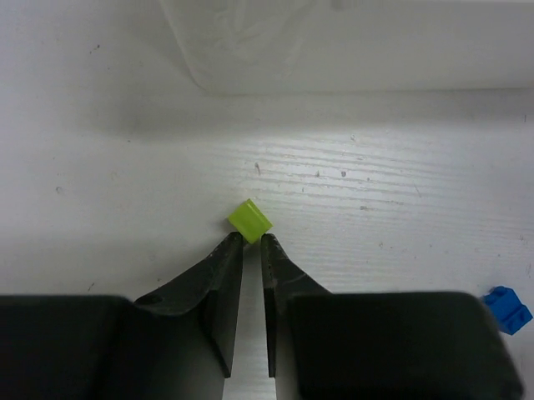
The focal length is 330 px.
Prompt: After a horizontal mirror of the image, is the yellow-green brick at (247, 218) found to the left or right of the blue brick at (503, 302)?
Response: right

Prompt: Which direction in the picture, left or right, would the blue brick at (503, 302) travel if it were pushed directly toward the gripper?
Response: left

